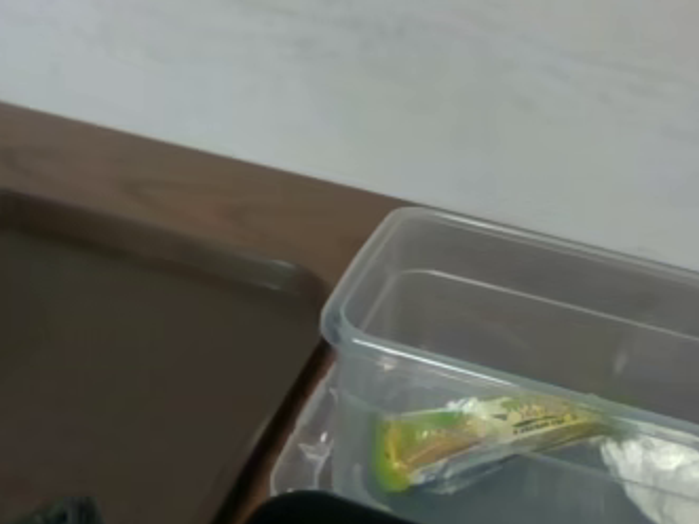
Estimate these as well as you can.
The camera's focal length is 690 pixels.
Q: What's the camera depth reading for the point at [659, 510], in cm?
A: 26.9 centimeters
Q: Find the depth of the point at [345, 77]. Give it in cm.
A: 59.6 centimeters
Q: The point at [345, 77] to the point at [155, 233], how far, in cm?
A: 22.0 centimeters
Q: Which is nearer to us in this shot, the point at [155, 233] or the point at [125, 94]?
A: the point at [155, 233]
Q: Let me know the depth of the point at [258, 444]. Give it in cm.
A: 32.7 centimeters
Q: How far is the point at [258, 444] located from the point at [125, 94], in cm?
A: 44.6 centimeters
